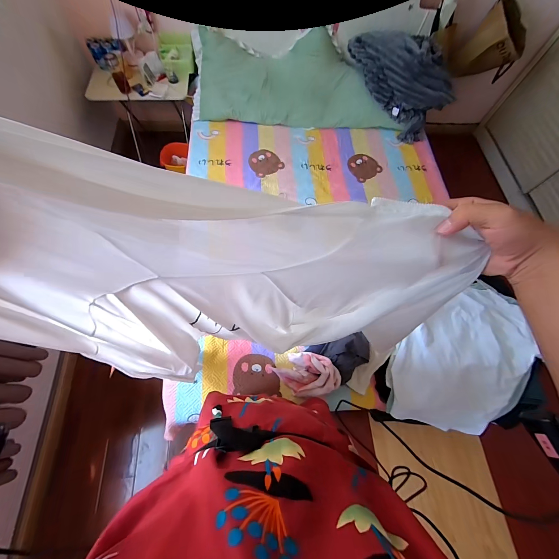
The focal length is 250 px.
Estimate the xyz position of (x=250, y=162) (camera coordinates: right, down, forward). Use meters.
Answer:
(-0.160, -0.642, 1.395)

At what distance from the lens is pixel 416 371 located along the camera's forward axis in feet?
3.13

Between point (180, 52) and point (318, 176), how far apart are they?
109.6 centimetres

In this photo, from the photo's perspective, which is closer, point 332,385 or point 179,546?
point 179,546

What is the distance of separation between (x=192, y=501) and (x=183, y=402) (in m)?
0.74

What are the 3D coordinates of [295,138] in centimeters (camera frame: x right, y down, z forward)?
(9.4, -84.2, 151.4)

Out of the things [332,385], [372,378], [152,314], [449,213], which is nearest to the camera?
[449,213]

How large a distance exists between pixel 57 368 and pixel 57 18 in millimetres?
1820

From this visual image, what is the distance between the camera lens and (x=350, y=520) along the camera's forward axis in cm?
25.9

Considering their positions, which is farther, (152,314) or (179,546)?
(152,314)

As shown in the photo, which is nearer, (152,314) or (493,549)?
(152,314)

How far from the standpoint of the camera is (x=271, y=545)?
21.8 centimetres

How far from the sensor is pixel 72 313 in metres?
0.32

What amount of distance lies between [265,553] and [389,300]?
0.35 metres

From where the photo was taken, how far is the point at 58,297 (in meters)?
0.29

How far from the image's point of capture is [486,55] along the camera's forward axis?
4.481ft

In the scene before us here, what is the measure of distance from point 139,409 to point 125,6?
2.05m

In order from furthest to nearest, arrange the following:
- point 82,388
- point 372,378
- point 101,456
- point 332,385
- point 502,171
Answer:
point 502,171 → point 82,388 → point 101,456 → point 372,378 → point 332,385

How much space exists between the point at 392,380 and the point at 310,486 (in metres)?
0.78

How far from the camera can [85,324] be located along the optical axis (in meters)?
0.34

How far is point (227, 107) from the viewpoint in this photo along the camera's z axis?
1.47 metres

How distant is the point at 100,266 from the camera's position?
272 millimetres

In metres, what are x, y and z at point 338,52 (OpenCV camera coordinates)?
(0.343, -1.322, 1.479)
